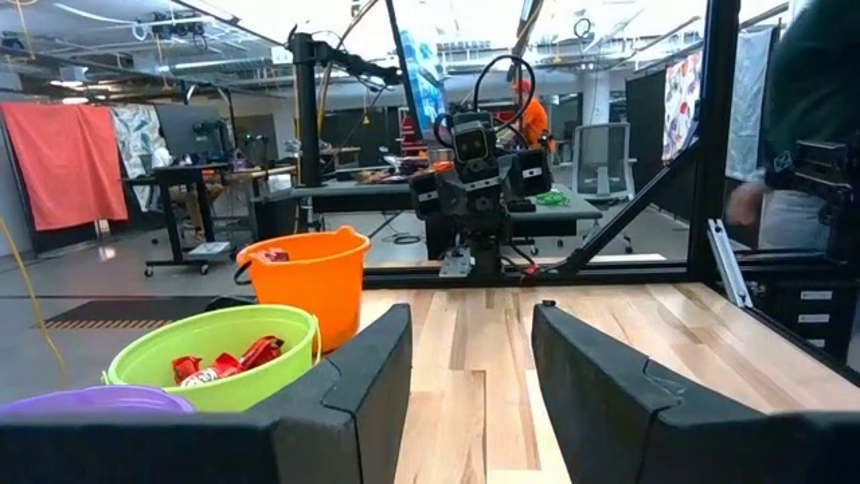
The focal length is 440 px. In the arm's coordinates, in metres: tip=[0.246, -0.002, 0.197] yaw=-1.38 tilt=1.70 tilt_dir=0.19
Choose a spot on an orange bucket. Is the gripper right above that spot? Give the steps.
Orange bucket: at (312, 283)
Going straight down, the gripper lands: below the picture
Offset right in the picture ≈ -0.157 m
Offset up in the picture ≈ 0.378 m
Picture right, in the arm's axes = (cos(yaw), sin(yaw)) = (cos(-1.38), sin(-1.38)) = (0.190, -0.982)
Picture up, in the arm's axes = (-sin(yaw), cos(yaw)) = (0.982, 0.190)
Move = offset right × picture right + offset up × picture up = -0.157 × (0.190, -0.982) + 0.378 × (0.982, 0.190) = (0.341, 0.226) m
Target = tip + move = (0.246, -0.002) + (0.341, 0.226) = (0.587, 0.224) m
Length of the move = √(0.341² + 0.226²) = 0.409 m
Lined up (within 0.02 m)? 0.409 ≥ 0.02, so no
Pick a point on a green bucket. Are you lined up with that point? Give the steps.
Green bucket: at (219, 331)
Going straight down, the gripper lands: below the picture
Offset right in the picture ≈ -0.216 m
Offset up in the picture ≈ 0.272 m
Picture right, in the arm's axes = (cos(yaw), sin(yaw)) = (cos(-1.38), sin(-1.38)) = (0.190, -0.982)
Picture up, in the arm's axes = (-sin(yaw), cos(yaw)) = (0.982, 0.190)
Move = offset right × picture right + offset up × picture up = -0.216 × (0.190, -0.982) + 0.272 × (0.982, 0.190) = (0.226, 0.264) m
Target = tip + move = (0.246, -0.002) + (0.226, 0.264) = (0.472, 0.262) m
Length of the move = √(0.226² + 0.264²) = 0.348 m
Lined up (within 0.02 m)? 0.348 ≥ 0.02, so no
